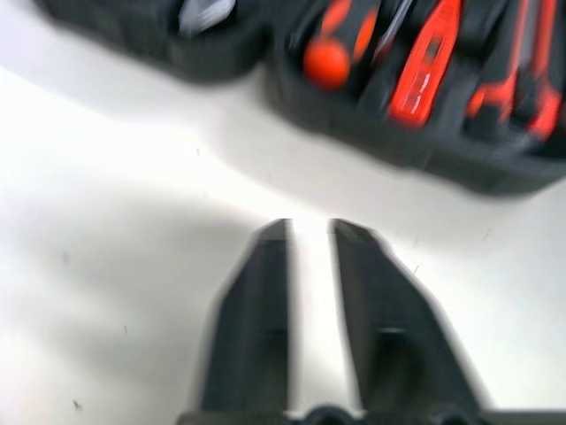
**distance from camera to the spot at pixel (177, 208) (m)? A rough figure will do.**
0.14 meters

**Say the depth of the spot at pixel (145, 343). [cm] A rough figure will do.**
11 centimeters

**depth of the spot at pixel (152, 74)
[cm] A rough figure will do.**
16 centimeters

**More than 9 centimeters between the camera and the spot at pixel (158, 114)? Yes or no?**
yes

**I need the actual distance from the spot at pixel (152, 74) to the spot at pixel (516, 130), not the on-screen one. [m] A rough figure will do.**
0.16 meters

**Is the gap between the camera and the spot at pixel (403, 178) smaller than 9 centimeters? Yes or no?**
no

